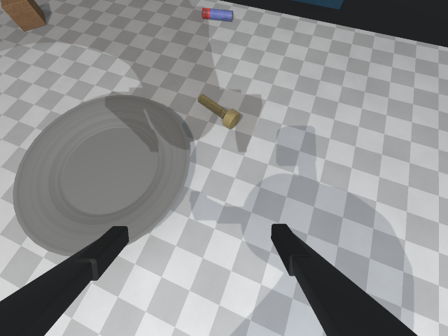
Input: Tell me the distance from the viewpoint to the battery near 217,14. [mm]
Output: 320 mm
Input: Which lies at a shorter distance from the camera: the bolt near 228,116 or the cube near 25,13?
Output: The bolt
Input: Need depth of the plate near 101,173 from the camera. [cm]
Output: 22.6 cm
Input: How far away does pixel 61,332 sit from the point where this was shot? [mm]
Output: 173 mm
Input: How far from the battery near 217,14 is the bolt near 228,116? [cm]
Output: 20.8 cm
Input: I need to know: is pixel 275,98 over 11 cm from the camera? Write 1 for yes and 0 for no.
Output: 1
